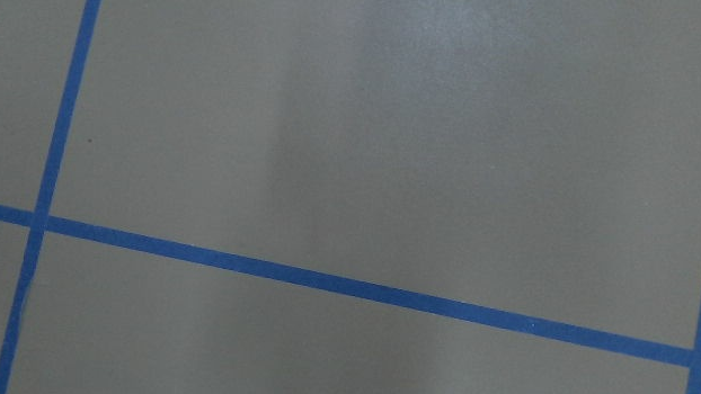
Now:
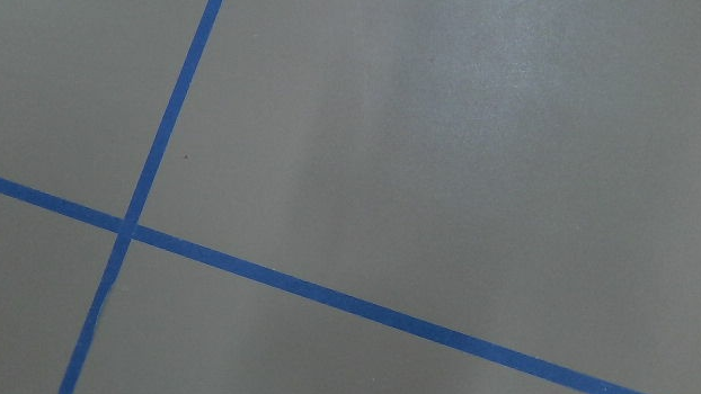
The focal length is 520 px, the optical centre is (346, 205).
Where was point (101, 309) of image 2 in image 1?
[23, 305]
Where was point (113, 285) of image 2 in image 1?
[32, 280]
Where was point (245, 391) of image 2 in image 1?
[177, 369]
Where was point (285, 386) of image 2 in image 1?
[217, 360]
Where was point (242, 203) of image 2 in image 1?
[153, 181]
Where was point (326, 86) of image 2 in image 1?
[225, 50]
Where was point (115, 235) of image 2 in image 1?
[27, 229]
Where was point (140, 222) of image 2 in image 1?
[51, 213]
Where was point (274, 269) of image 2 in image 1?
[193, 245]
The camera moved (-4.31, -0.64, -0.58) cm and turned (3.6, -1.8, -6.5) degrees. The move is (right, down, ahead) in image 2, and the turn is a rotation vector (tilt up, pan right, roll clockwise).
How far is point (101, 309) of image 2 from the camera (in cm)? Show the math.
Same point in image 1: (23, 305)
Lens distortion: small
With the camera's turn undone = (23, 305) rotated by (-3.6, 1.8, 6.5) degrees = (31, 301)
Disparity in x = 31 - 101 = -70 px
Pixels from centre = 31 - 346 = -315 px
Depth = (focal length * move right - pixels from centre * move ahead) / disparity = (520 * (-4.31) - (-315) * (-0.58)) / (-70) = (-2241.2 - 182.7) / (-70) = -2423.9 / (-70) = 34.6 cm
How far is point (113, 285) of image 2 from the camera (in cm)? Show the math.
Same point in image 1: (32, 280)
Lens distortion: small
With the camera's turn undone = (32, 280) rotated by (-3.6, 1.8, 6.5) degrees = (43, 277)
Disparity in x = 43 - 113 = -70 px
Pixels from centre = 43 - 346 = -303 px
Depth = (focal length * move right - pixels from centre * move ahead) / disparity = (520 * (-4.31) - (-303) * (-0.58)) / (-70) = (-2241.2 - 175.74) / (-70) = -2416.94 / (-70) = 34.5 cm
